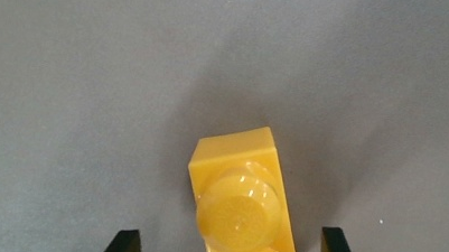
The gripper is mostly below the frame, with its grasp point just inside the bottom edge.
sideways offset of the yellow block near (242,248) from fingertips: 0.5 cm to the right
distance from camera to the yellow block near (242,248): 13.8 cm
